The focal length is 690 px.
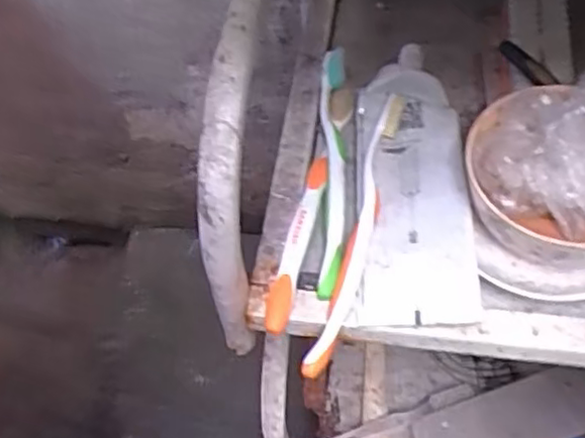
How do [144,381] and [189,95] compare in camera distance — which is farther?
[144,381]

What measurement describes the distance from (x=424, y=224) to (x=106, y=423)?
1.787 feet

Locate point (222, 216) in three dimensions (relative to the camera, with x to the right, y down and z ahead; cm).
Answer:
(-3.1, -0.1, 30.4)

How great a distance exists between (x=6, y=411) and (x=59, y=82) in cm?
38.3

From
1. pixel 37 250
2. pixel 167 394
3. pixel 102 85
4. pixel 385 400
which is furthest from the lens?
pixel 37 250

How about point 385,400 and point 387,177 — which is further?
point 385,400

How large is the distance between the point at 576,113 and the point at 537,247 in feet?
0.224

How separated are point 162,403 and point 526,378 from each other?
41.3 cm

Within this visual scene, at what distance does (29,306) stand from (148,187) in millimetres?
282

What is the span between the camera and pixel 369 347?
641 millimetres

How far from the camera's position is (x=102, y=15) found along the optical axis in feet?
2.002

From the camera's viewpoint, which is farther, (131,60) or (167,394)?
(167,394)

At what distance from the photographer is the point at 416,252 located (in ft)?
1.209

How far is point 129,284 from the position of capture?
89.3cm

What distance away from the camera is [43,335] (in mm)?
825

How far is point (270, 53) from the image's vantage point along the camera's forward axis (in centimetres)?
64.5

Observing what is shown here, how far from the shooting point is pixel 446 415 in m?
0.572

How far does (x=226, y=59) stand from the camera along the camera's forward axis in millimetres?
306

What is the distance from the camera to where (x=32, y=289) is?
0.981 m

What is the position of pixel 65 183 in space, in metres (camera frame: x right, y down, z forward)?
(-0.284, -0.045, 0.848)

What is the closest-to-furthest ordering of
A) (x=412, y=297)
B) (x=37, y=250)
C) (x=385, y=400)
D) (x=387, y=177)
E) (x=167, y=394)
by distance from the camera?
(x=412, y=297) → (x=387, y=177) → (x=385, y=400) → (x=167, y=394) → (x=37, y=250)

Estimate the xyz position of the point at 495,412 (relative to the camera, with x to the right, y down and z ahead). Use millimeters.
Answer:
(162, 155, 559)

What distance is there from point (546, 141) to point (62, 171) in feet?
2.050
